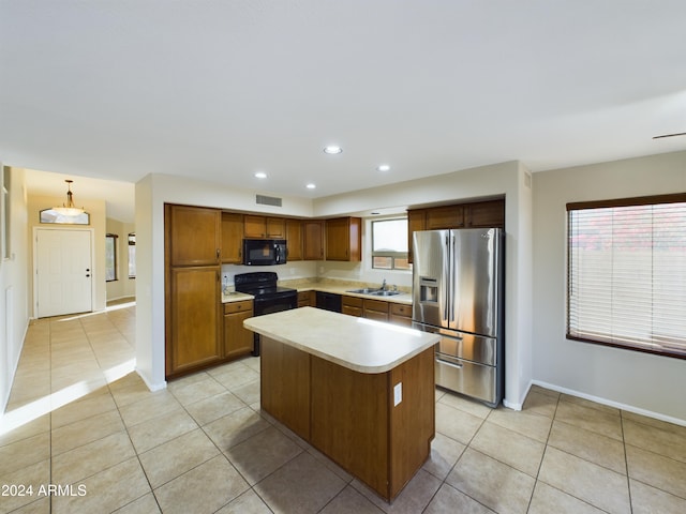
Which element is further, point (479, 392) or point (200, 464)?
point (479, 392)

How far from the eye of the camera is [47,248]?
6.46 m

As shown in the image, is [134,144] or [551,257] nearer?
[134,144]

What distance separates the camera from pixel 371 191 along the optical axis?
4.11 meters

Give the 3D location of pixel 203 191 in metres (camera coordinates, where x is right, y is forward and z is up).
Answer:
(-1.76, 3.60, 0.83)

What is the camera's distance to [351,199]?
441 centimetres

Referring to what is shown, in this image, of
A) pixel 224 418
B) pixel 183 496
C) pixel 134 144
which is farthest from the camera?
pixel 224 418

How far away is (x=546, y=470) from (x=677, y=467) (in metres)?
0.98

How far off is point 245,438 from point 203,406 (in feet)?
2.59

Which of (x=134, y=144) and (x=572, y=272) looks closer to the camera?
(x=134, y=144)

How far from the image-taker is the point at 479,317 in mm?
2906

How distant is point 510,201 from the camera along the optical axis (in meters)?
2.85

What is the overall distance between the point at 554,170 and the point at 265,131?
10.1 feet

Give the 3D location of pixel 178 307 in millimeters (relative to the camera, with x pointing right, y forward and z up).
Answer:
(-1996, 3473, -618)

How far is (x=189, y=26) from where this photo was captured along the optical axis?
1084 mm

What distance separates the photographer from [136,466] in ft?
6.93

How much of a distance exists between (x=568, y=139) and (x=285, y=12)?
7.76ft

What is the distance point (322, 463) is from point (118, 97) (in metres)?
2.72

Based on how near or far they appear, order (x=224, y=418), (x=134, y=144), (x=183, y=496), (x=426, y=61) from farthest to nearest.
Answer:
(x=224, y=418) → (x=134, y=144) → (x=183, y=496) → (x=426, y=61)

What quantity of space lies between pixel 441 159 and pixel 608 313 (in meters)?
2.34

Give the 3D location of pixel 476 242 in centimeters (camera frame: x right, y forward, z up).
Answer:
(135, 289, 15)

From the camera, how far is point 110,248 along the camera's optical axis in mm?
8586

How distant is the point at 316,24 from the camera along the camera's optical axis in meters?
1.09
